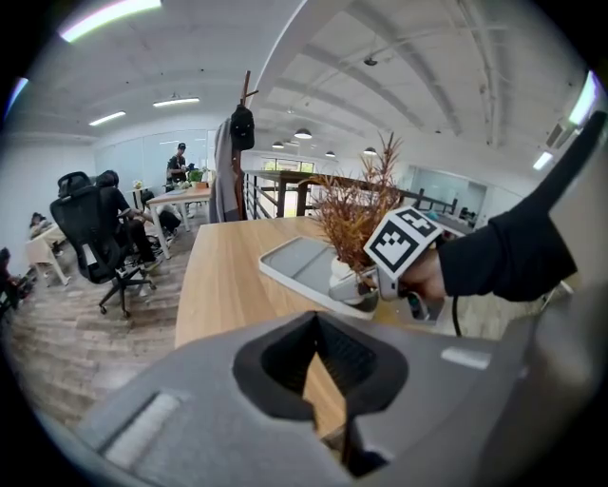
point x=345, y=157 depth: 5.35 m
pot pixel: x=342, y=271
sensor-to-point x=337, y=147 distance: 5.28 m
